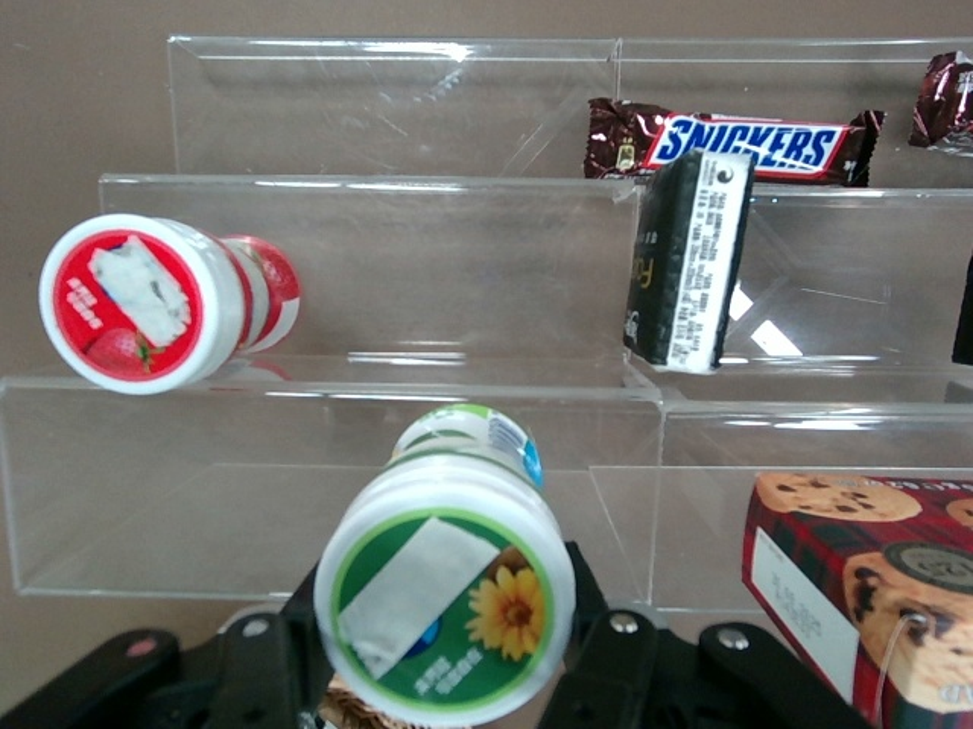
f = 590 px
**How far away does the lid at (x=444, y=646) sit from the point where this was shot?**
In this image, the depth of the lid at (x=444, y=646) is roughly 0.118 metres.

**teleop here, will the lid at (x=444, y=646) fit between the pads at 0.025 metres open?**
No.

